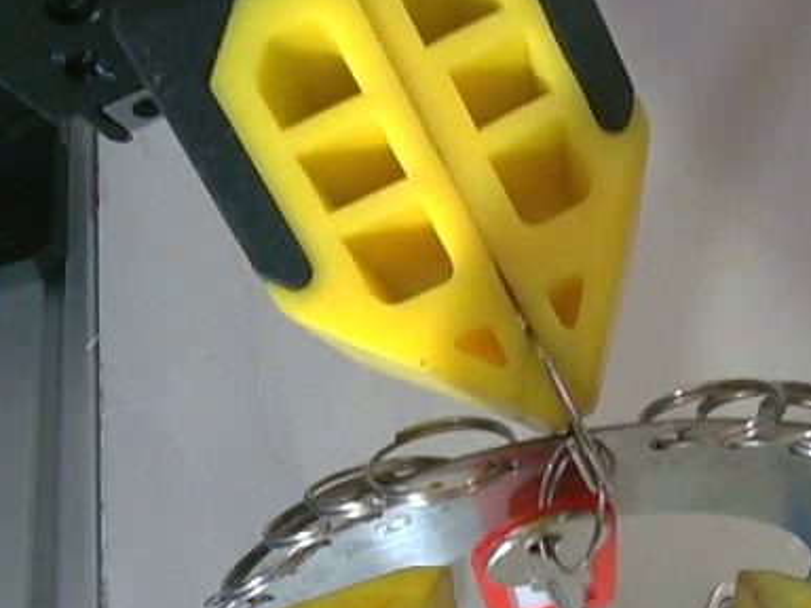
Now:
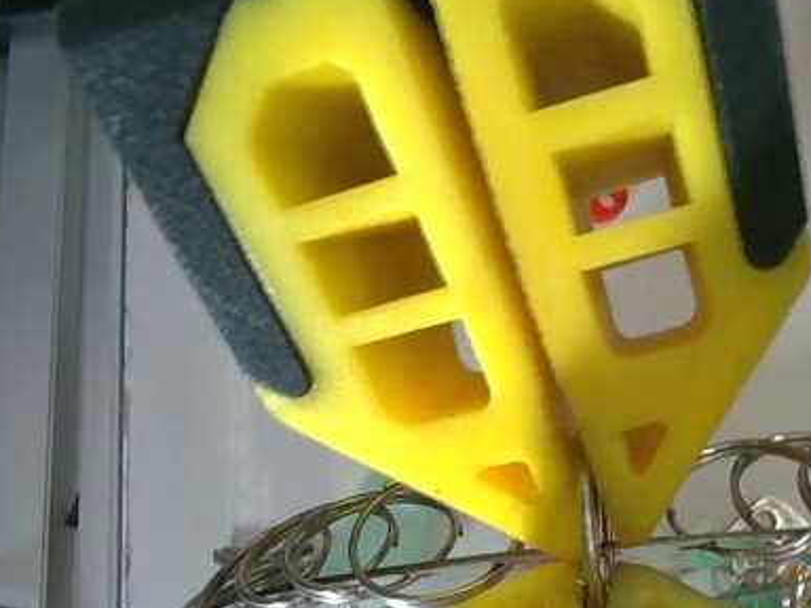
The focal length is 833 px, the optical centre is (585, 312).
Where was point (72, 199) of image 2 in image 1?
[47, 417]
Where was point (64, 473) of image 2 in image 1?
out of view
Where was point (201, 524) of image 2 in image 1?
out of view
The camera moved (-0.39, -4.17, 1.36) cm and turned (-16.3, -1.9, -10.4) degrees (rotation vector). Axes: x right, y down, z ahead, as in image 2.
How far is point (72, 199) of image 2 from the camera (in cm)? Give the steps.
Same point in image 1: (47, 417)
Lens distortion: small
Without the rotation = (47, 417) rotated by (16.3, 1.9, 10.4) degrees = (86, 83)
Disparity in y = 83 - 199 = -116 px
Pixels from centre = 83 - 312 = -229 px
Depth = (focal length * move down - pixels from centre * move ahead) / disparity = (833 * (-4.17) - (-229) * 1.36) / (-116) = (-3473.61 - (-311.44)) / (-116) = -3162.17 / (-116) = 27.3 cm
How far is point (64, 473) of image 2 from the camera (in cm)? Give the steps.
Same point in image 1: out of view, so can't triangulate
Depth by eye ~ 24.3 cm
